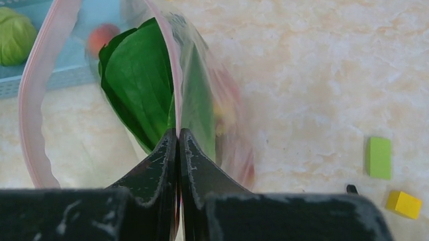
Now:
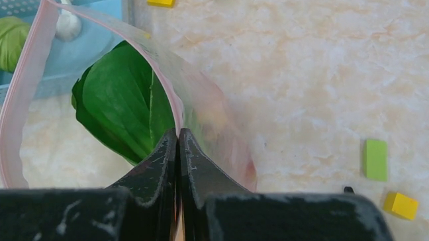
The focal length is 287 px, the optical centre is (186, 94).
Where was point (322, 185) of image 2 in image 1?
[324, 182]
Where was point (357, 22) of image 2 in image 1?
[362, 15]
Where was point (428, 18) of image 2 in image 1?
out of view
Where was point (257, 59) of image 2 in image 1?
[260, 53]
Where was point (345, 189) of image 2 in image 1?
[348, 187]
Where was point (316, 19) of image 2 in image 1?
[320, 12]
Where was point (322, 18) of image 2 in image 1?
[326, 11]
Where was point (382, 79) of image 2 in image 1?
[387, 75]
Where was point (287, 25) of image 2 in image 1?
[291, 18]
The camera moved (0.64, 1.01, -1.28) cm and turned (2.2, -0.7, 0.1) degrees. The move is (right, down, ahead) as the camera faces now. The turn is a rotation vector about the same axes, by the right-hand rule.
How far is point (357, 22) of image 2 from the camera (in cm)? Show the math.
In image 1: (362, 15)
Lens distortion: small
Without the rotation = (362, 15) rotated by (-2.2, 0.7, -0.1) degrees = (365, 26)
Shift in x = 365 - 357 = 8 px, too small to triangulate
Depth: about 48.1 cm
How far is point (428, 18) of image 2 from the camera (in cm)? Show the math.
In image 1: out of view, so can't triangulate
Depth: about 46.4 cm
